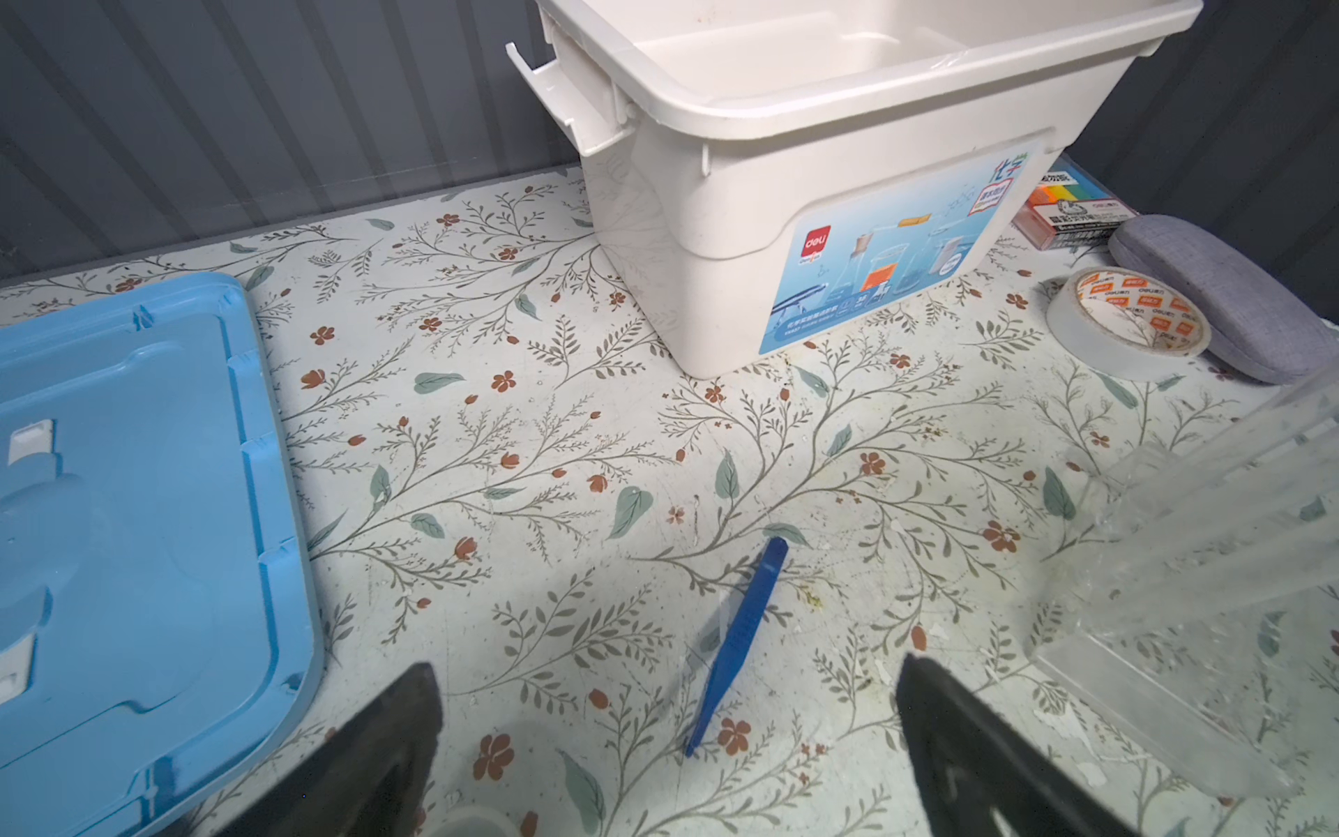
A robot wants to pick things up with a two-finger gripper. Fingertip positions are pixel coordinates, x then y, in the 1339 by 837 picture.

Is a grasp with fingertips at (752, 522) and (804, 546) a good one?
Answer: No

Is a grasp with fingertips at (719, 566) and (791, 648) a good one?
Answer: Yes

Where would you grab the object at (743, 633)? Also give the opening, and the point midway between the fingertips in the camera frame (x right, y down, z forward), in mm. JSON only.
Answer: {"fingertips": [[709, 618], [773, 660]], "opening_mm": 34, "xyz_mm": [34, 99, 226]}

